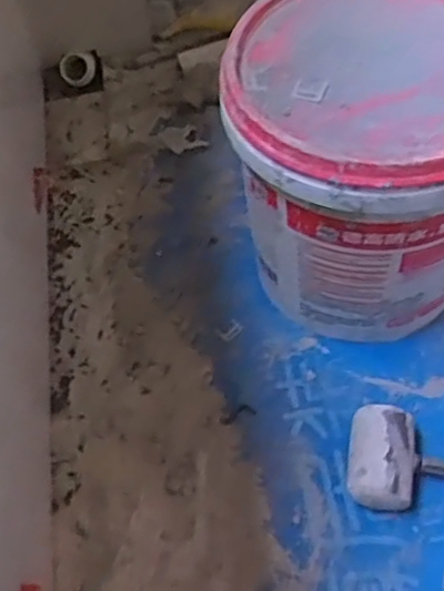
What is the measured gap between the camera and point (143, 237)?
1.009 metres

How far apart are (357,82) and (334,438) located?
40.0cm

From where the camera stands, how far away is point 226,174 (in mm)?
1074

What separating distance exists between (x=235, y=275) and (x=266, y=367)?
5.96 inches

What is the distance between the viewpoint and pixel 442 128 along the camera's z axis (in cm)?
64.9

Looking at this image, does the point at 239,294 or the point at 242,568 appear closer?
the point at 242,568

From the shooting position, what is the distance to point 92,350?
0.918 metres

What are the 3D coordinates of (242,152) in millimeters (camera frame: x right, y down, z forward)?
(20, -142, 692)

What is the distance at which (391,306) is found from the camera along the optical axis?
82.0cm

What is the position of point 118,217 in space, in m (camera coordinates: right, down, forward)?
(-0.155, -0.117, 1.039)

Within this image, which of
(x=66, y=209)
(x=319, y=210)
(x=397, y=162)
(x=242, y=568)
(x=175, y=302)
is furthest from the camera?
(x=66, y=209)

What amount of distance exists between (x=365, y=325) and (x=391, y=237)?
0.182 meters

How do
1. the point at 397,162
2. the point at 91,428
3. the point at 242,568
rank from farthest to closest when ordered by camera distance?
the point at 91,428 > the point at 242,568 > the point at 397,162

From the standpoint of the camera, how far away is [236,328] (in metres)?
0.912

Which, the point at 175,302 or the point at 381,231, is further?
the point at 175,302

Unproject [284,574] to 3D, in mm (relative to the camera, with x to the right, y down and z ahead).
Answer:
(65, 293, 747)

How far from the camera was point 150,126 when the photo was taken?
1126 mm

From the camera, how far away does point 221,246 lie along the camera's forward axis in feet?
3.301

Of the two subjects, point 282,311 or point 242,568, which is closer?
point 242,568

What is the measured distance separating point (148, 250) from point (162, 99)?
0.340 metres

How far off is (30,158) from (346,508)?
28.71 inches

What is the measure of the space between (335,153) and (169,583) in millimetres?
479

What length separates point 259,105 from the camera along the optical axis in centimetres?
67.9
